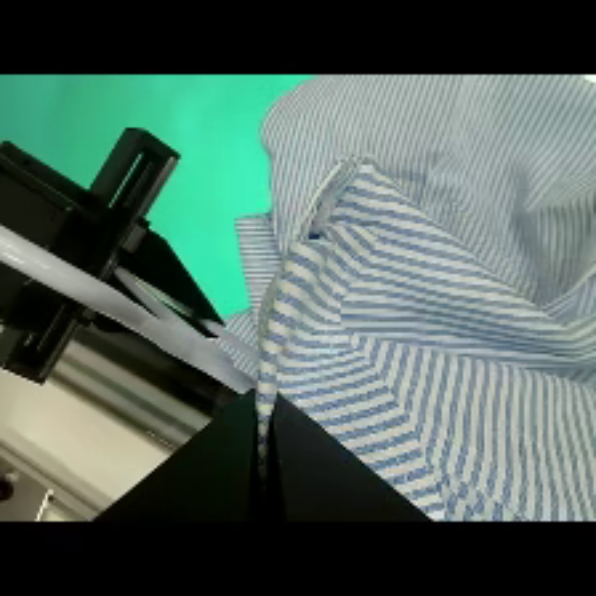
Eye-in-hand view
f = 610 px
Report the depth value at the surface at x=184, y=219. Answer: 20.3 in
What's the depth to the surface at x=17, y=450? Answer: 23.0 in
What's the camera depth reading for the surface at x=51, y=160? Answer: 22.2 in
What's the distance from my viewpoint to the surface at x=105, y=347? Answer: 21.4 in
